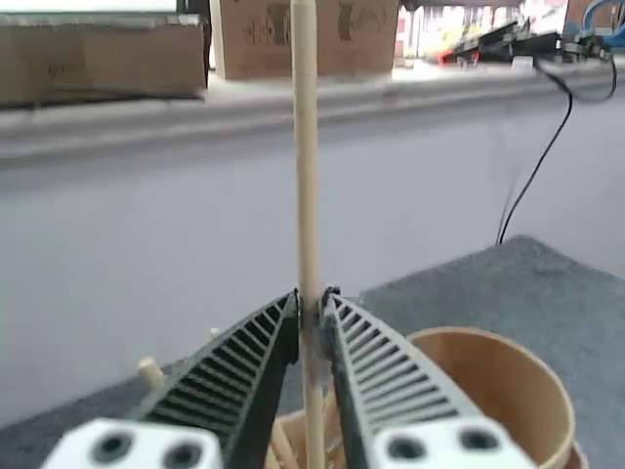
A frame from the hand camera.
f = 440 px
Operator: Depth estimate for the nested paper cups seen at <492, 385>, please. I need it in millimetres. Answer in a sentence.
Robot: Measured from the camera, the nested paper cups seen at <492, 385> is 207 mm away.
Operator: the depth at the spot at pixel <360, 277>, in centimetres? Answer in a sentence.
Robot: The camera is separated from the spot at pixel <360, 277> by 55.8 cm.
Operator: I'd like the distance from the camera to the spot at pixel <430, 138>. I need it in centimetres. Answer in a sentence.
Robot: The distance from the camera to the spot at pixel <430, 138> is 52.9 cm.
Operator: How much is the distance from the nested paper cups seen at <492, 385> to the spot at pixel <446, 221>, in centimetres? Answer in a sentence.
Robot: Measured point to point, the nested paper cups seen at <492, 385> and the spot at pixel <446, 221> are 41.8 cm apart.
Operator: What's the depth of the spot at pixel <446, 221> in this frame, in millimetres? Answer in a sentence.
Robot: Along the camera's viewing axis, the spot at pixel <446, 221> is 603 mm out.
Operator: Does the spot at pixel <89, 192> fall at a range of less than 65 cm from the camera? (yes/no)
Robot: Yes.
